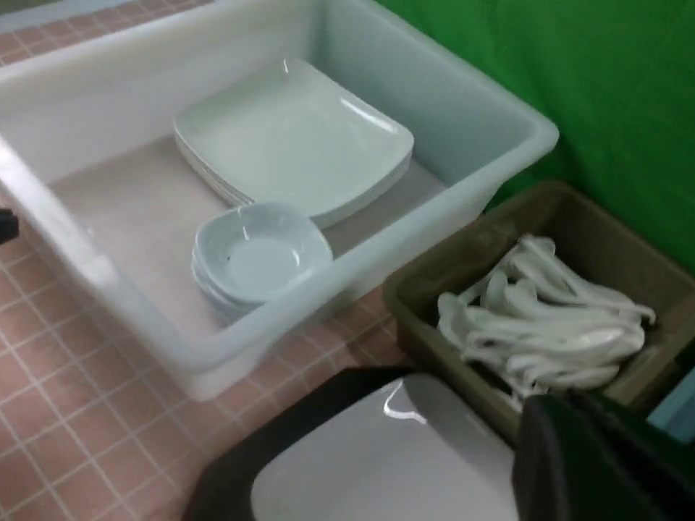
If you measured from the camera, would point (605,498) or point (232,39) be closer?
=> Point (605,498).
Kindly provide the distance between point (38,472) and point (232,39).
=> ~20.1 inches.
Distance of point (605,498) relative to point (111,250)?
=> ~26.4 inches.
